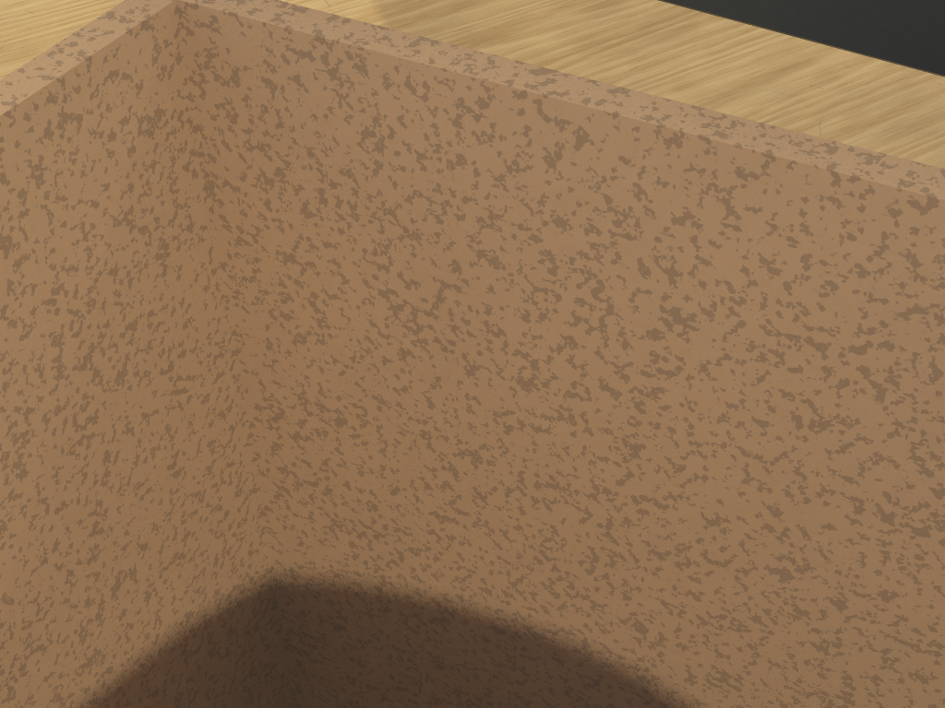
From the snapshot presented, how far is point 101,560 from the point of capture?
23.2cm

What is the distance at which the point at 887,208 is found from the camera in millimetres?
167

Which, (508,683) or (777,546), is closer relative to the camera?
(777,546)

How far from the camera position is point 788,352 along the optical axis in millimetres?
187

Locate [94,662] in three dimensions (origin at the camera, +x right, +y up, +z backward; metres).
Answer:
(-0.065, -0.053, -0.240)

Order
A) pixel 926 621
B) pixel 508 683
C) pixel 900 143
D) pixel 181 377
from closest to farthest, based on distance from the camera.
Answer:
1. pixel 926 621
2. pixel 181 377
3. pixel 508 683
4. pixel 900 143

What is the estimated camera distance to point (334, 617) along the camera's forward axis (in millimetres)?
288

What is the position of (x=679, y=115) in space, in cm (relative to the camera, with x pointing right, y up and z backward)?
(2.7, 3.1, -17.8)

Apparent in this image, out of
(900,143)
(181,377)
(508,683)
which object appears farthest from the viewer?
(900,143)

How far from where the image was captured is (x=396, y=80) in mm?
193

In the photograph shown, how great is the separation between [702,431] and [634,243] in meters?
0.033

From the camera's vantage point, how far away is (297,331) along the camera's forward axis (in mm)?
237

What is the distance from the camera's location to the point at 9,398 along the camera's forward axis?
0.199m

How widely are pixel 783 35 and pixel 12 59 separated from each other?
0.358m

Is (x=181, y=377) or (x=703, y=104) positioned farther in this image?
(x=703, y=104)

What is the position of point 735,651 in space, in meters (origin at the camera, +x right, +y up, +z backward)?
(0.044, -0.049, -0.230)

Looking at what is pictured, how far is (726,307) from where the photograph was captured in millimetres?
188

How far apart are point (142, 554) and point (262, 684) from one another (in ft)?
0.231

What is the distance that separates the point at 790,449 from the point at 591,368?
1.24 inches

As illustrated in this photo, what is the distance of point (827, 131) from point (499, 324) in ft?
1.343

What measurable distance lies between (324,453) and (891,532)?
10.4 centimetres

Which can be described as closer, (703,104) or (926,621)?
(926,621)

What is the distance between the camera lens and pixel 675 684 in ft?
0.800
